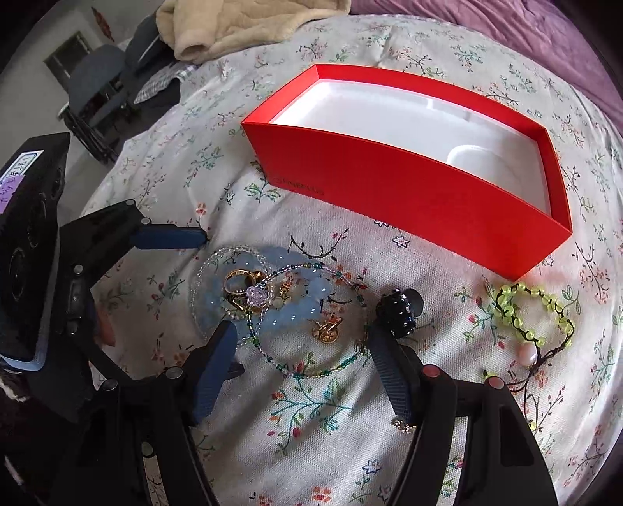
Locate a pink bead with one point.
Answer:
(528, 354)

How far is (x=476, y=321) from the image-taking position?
0.324 feet

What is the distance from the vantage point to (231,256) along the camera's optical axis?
15.2 centimetres

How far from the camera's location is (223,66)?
363 millimetres

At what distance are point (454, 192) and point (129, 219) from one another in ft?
0.65

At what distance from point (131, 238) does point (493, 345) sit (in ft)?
0.75

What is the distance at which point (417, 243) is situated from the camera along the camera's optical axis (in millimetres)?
124

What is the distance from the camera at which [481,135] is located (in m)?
0.11

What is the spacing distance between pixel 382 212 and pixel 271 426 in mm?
130

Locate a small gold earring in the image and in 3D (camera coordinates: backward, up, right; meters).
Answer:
(326, 331), at (-0.120, -0.035, 0.011)

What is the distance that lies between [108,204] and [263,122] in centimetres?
30.7

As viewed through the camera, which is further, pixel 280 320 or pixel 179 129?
pixel 179 129

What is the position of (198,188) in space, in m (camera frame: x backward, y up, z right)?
(-0.185, 0.064, -0.091)

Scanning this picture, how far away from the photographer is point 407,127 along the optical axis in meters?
0.12

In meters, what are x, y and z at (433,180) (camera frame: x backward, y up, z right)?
(-0.087, 0.035, 0.055)

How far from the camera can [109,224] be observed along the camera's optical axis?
4.96 inches

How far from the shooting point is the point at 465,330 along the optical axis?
99 millimetres

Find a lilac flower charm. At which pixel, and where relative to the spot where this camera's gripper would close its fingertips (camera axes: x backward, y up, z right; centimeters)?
(257, 293), offset (0.4, 2.1, -2.6)

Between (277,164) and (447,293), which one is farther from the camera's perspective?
(277,164)

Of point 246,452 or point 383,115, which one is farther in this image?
point 383,115
